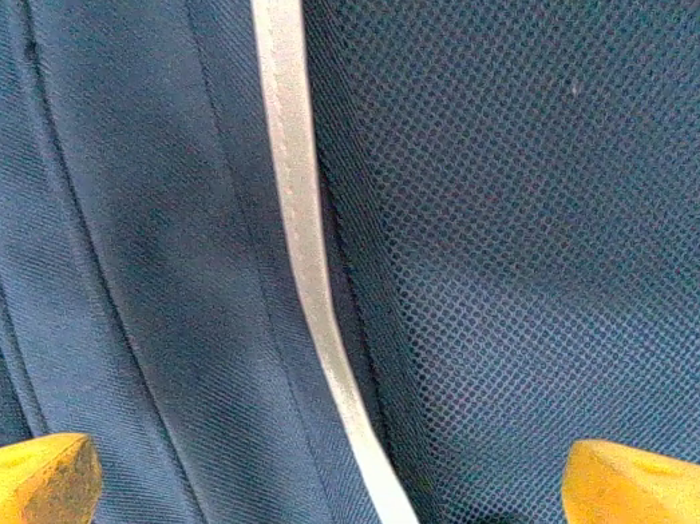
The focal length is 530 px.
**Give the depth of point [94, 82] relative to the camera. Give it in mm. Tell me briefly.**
Point [94, 82] is at a depth of 112 millimetres.

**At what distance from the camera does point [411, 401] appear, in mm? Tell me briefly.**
The range from the camera to point [411, 401] is 115 millimetres.

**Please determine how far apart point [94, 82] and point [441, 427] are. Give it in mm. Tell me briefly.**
distance from point [94, 82] to point [441, 427] is roughly 108 millimetres

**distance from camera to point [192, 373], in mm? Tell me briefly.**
Looking through the camera, point [192, 373] is about 121 millimetres away.

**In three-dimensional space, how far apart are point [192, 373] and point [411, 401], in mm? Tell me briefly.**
The actual distance between point [192, 373] and point [411, 401] is close to 51 millimetres.

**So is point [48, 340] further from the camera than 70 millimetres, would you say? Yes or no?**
Yes.

